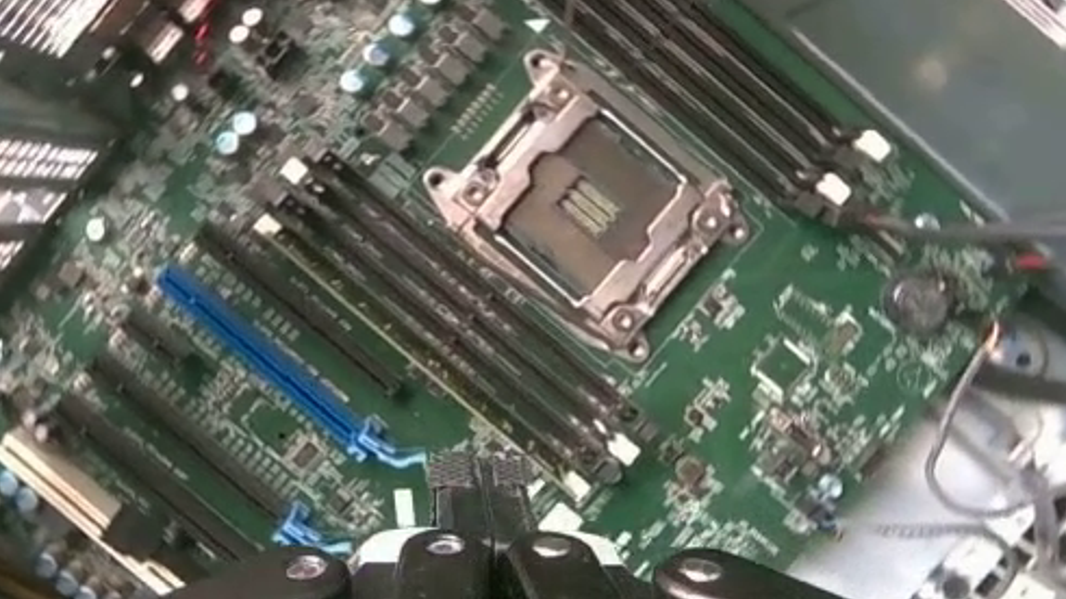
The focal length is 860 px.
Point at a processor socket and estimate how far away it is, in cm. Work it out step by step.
Location: (582, 200)
Endpoints: (497, 130), (680, 280)
Apparent span = √((680 − 497)² + (280 − 130)²) = 237 px
Physical span ≈ 8.4 cm
Depth = focal length × physical span / apparent span = 860 × 8.4 / 237 = 30.5 cm
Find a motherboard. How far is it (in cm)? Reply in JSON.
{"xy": [472, 179], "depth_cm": 30.2}
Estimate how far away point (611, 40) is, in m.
0.30
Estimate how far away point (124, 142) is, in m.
0.31
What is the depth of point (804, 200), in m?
0.29
